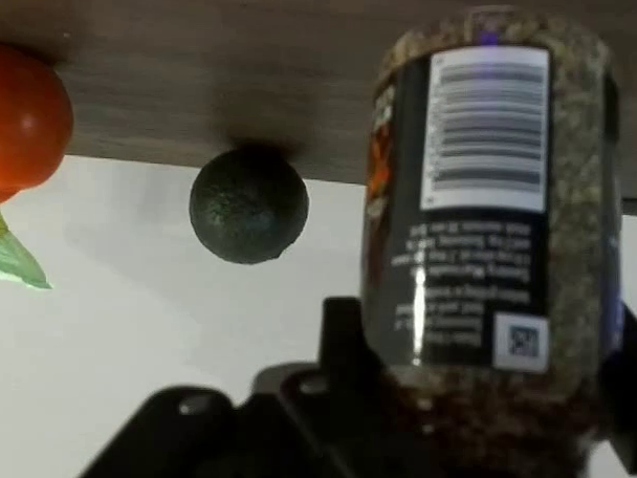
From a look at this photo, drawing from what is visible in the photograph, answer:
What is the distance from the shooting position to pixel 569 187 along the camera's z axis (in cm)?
13.9

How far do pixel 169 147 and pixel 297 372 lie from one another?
34.8 cm

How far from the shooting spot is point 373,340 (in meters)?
0.141

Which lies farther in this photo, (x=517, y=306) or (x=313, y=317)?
(x=313, y=317)

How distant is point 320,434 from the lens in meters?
0.111

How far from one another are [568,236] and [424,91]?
0.039 meters

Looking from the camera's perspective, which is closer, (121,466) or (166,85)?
(121,466)

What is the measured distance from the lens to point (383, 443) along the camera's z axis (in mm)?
100

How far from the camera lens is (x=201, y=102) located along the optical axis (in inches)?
13.89

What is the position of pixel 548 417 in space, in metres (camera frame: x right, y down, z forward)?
(0.039, 0.030, 0.128)

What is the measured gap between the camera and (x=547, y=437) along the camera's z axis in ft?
0.419

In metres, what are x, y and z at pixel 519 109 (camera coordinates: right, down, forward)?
(0.037, -0.024, 0.142)

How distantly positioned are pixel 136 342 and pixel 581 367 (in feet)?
1.788

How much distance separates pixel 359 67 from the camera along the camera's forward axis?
0.908 ft

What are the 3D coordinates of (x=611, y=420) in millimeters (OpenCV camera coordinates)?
(55, 34, 142)

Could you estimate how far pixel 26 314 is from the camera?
0.653 metres

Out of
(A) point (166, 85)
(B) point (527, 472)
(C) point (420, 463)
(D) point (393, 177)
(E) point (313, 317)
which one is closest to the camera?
(C) point (420, 463)

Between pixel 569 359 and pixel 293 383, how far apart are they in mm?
47

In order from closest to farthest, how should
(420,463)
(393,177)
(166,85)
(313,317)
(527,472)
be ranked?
(420,463) < (527,472) < (393,177) < (166,85) < (313,317)

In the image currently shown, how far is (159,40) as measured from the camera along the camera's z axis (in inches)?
11.13

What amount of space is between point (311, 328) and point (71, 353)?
0.675 ft

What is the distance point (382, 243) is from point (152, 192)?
511mm
